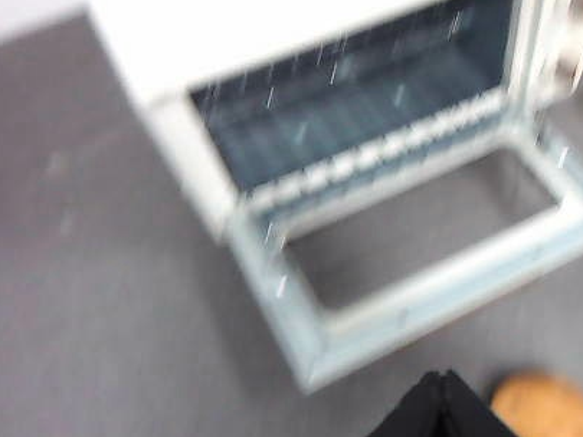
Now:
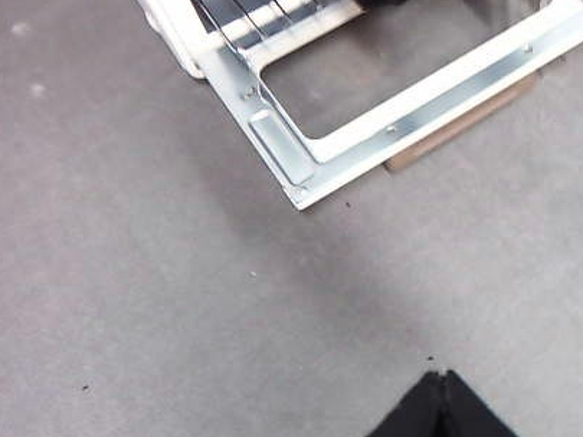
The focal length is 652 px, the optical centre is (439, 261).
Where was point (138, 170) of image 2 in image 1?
[154, 317]
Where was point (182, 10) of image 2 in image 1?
[220, 185]
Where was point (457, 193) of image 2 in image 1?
hidden
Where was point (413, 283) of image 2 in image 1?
out of view
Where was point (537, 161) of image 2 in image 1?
[537, 350]
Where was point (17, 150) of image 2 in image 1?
[40, 283]
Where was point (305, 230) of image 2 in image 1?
[308, 397]
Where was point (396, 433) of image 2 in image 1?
on the gripper
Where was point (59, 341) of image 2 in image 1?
out of view
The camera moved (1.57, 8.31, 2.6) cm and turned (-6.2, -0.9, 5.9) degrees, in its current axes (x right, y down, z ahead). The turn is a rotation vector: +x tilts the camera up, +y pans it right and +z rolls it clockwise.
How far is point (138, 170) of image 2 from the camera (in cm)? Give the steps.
Same point in image 1: (154, 317)
Lens distortion: small
Without the rotation = (154, 317) rotated by (6.2, 0.9, -5.9) degrees = (171, 274)
Parallax in y = 274 - 170 = 104 px
Pixels from centre = 274 - 261 = 13 px
Depth = (focal length * move down - pixels from centre * move ahead) / parallax = (652 * 8.31 - 13 * 2.6) / 104 = (5418.12 - 33.8) / 104 = 5384.32 / 104 = 51.8 cm
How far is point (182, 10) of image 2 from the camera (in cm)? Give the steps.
Same point in image 1: (220, 185)
Lens distortion: small
Without the rotation = (220, 185) rotated by (6.2, 0.9, -5.9) degrees = (217, 136)
Parallax in y = 136 - 10 = 126 px
Pixels from centre = 136 - 261 = -125 px
Depth = (focal length * move down - pixels from centre * move ahead) / parallax = (652 * 8.31 - (-125) * 2.6) / 126 = (5418.12 - (-325)) / 126 = 5743.12 / 126 = 45.6 cm
